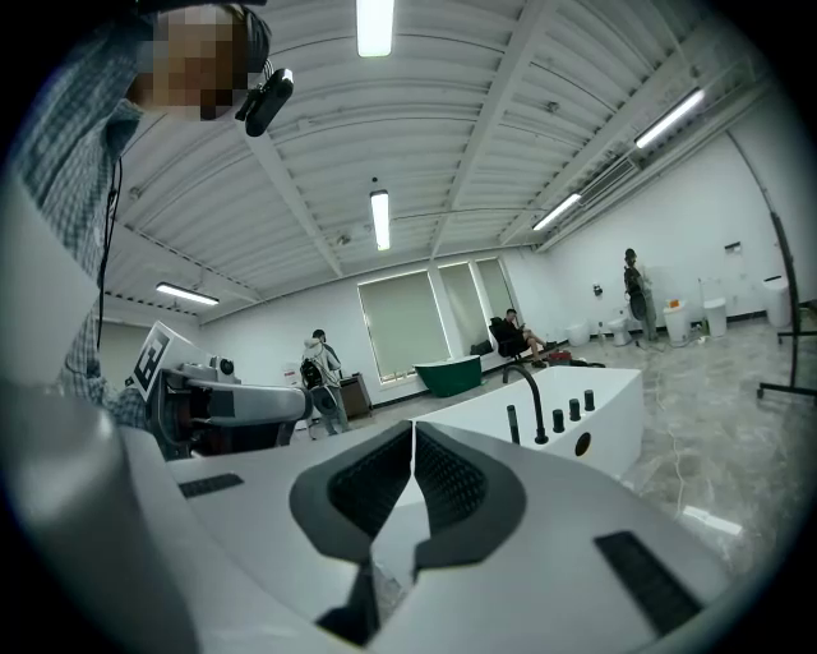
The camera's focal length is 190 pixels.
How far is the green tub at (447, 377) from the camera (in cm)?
338.5
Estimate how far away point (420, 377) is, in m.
3.797
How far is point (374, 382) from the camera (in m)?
3.675
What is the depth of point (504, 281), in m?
4.316
